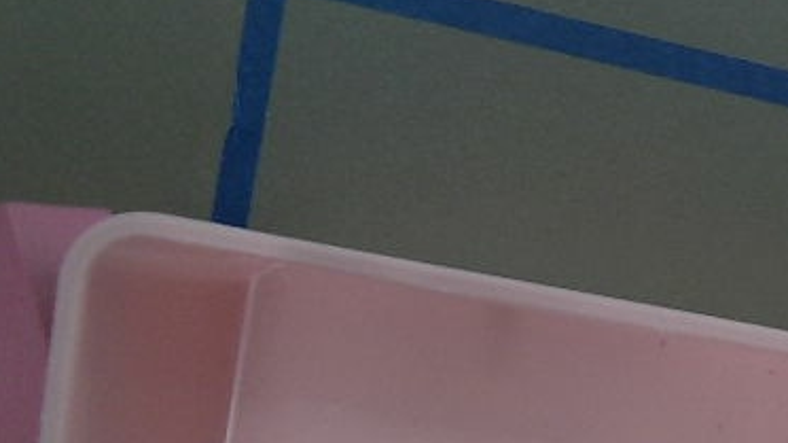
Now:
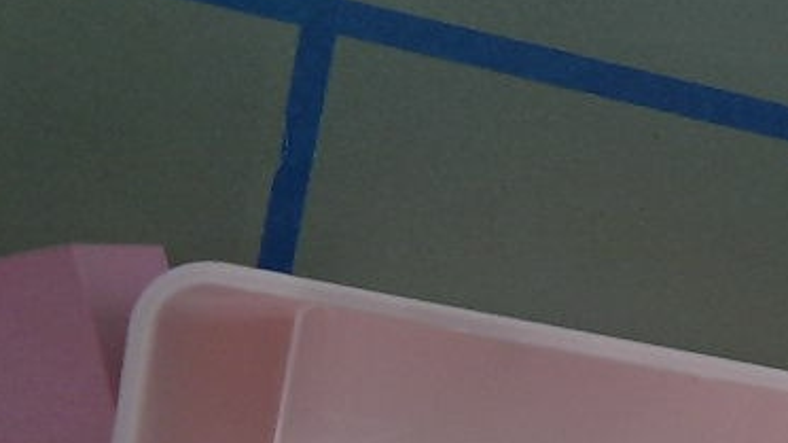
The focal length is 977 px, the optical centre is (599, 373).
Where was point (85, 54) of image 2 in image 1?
[25, 10]
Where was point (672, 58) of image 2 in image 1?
[636, 13]
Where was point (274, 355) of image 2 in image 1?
[227, 321]
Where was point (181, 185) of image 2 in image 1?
[128, 147]
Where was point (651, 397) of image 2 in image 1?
[618, 363]
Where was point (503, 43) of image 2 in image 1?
out of view
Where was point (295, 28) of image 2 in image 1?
out of view
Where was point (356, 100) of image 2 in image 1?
[309, 58]
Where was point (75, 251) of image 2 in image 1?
[11, 211]
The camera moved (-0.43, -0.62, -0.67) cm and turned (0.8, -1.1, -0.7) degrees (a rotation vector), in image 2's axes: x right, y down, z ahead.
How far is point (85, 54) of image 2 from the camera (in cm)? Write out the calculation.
Same point in image 1: (25, 10)
Lens distortion: small
Corrected for the turn = (25, 10) rotated by (-0.8, 1.1, 0.7) degrees = (57, 23)
Shift in y = 23 − 54 = -31 px
Pixels from centre = 23 − 373 = -350 px
Depth = (focal length × move down − pixels from centre × move ahead) ÷ shift = (977 × (-0.62) − (-350) × (-0.67)) ÷ (-31) = (-605.74 − 234.5) ÷ (-31) = -840.24 ÷ (-31) = 27.1 cm
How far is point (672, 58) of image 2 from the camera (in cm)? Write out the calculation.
Same point in image 1: (636, 13)
Lens distortion: small
Corrected for the turn = (636, 13) rotated by (-0.8, 1.1, 0.7) degrees = (659, 29)
Shift in y = 29 − 58 = -29 px
Pixels from centre = 29 − 373 = -344 px
Depth = (focal length × move down − pixels from centre × move ahead) ÷ shift = (977 × (-0.62) − (-344) × (-0.67)) ÷ (-29) = (-605.74 − 230.48) ÷ (-29) = -836.22 ÷ (-29) = 28.8 cm
